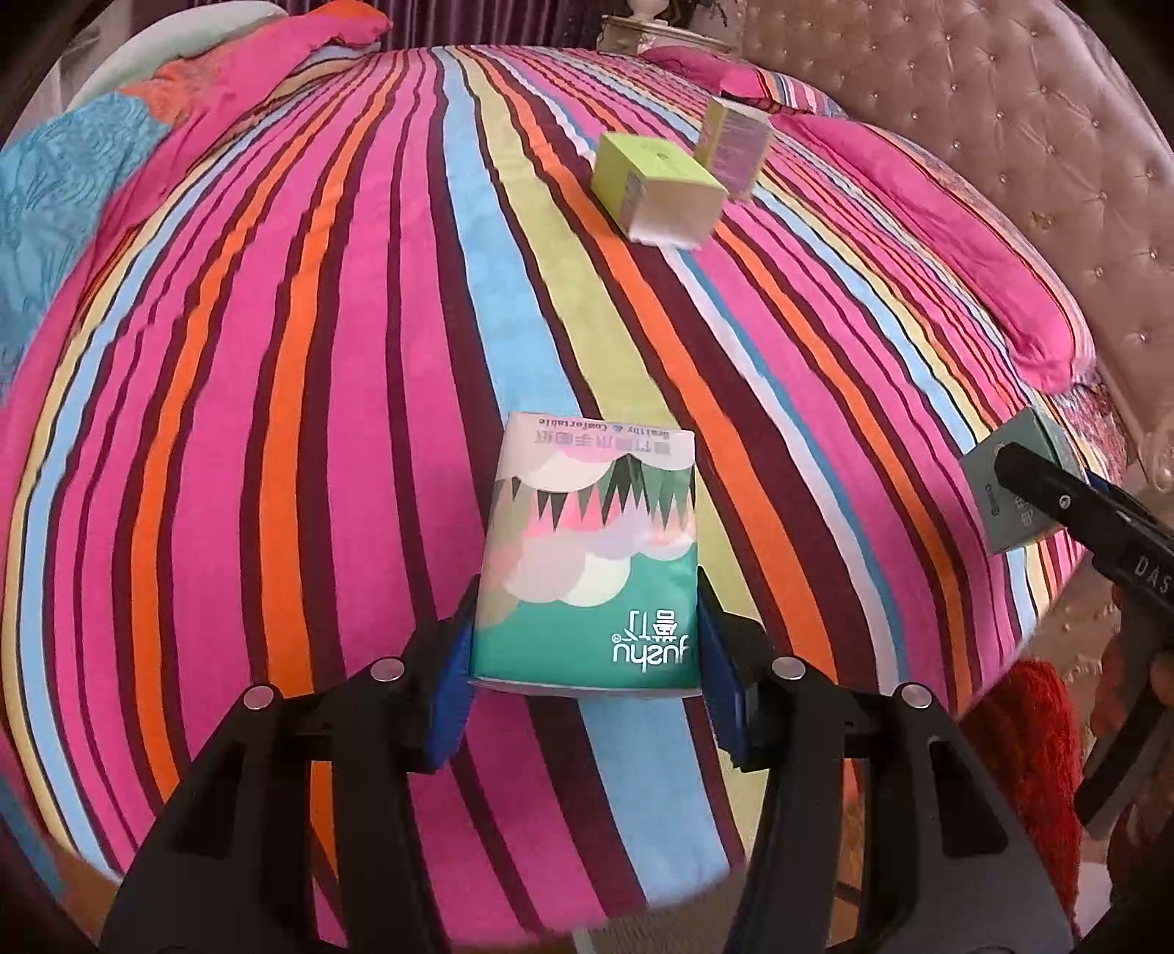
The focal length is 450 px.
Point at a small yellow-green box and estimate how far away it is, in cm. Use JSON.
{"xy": [654, 190], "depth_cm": 20.9}
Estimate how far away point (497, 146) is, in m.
0.30
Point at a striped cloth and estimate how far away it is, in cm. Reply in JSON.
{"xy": [250, 455], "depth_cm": 13.8}
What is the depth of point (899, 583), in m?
0.16
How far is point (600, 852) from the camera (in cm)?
10.4
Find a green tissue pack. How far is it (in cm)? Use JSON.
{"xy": [588, 571], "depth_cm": 9.2}
